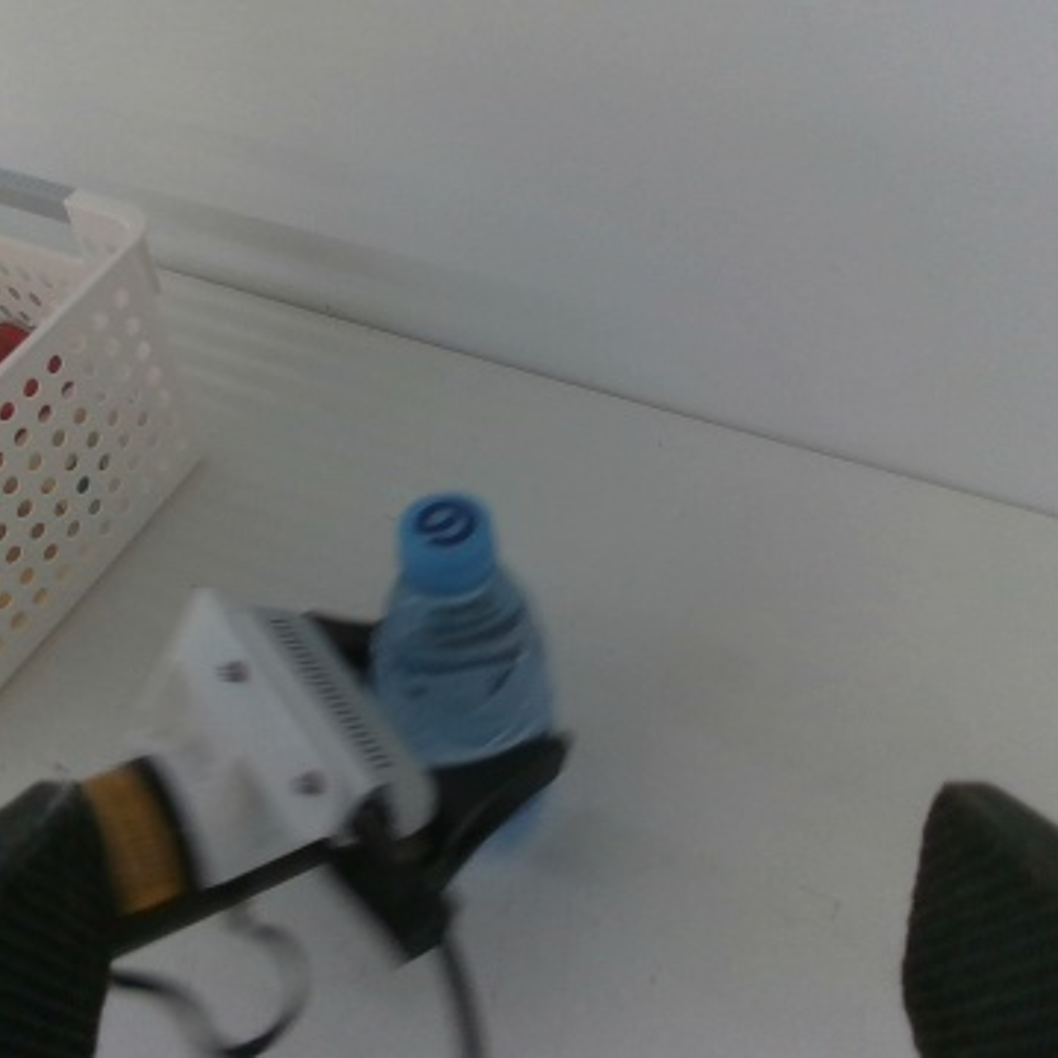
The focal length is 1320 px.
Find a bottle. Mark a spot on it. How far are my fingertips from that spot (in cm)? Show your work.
Where the fingertips would meet: at (497, 894), depth ≈ 11.9 cm
Bottle: at (456, 650), depth ≈ 44.6 cm
Ahead = object depth - fingertip depth = 44.6 - 11.9 = 32.7 cm
Right of the fingertips ≈ 0.6 cm
Down from the fingertips ≈ 0.7 cm
Total distance = √(ahead² + right² + down²) = √(32.7² + 0.6² + 0.7²) = 32.7 cm
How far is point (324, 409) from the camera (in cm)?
70.4
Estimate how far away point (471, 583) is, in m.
0.431
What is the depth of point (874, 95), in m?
0.479
